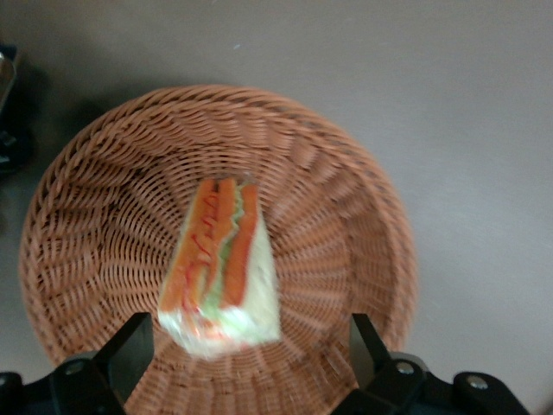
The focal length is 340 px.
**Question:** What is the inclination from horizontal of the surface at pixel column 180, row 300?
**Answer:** 39°.

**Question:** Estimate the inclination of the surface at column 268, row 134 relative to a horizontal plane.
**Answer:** 60°.

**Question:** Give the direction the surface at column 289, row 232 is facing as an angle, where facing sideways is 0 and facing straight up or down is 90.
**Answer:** 86°.

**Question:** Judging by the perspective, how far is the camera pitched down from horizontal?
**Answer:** 78°.

